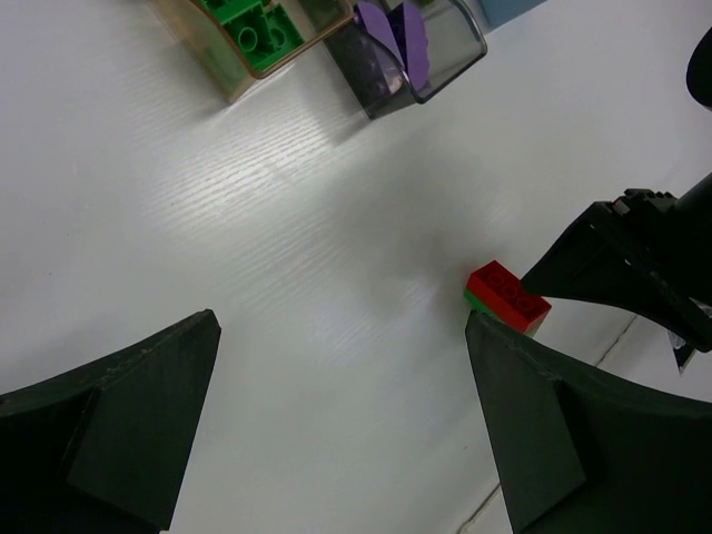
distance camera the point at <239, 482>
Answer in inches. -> 11.7 inches
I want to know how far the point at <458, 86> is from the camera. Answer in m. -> 0.382 meters
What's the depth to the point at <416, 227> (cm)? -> 36.4 centimeters
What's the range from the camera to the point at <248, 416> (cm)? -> 29.9 centimeters
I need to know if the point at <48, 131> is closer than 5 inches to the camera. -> no
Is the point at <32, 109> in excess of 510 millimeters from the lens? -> no
